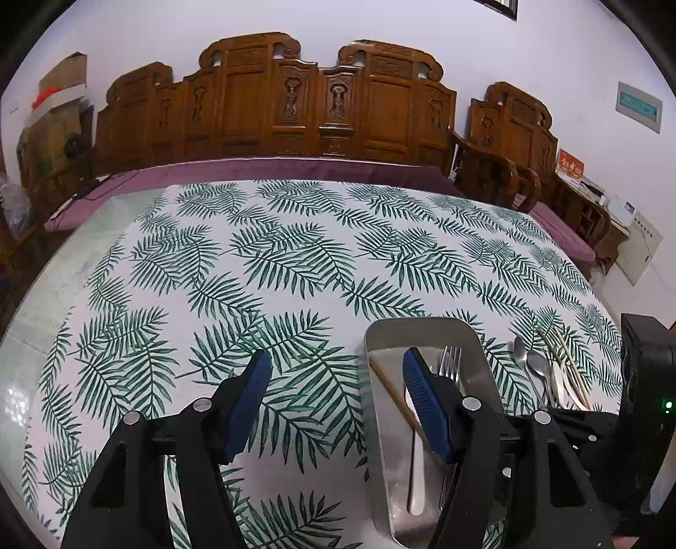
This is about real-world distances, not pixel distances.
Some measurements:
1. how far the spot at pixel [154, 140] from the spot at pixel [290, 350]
Around 57.7 in.
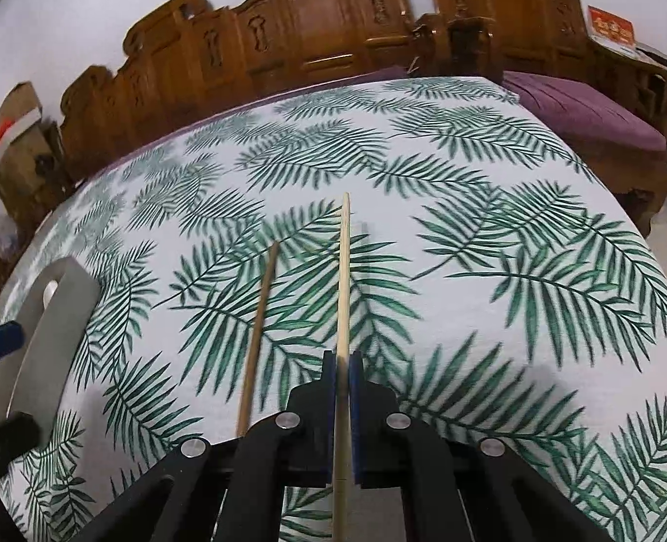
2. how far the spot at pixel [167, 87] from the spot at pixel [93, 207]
Around 38.4 in.
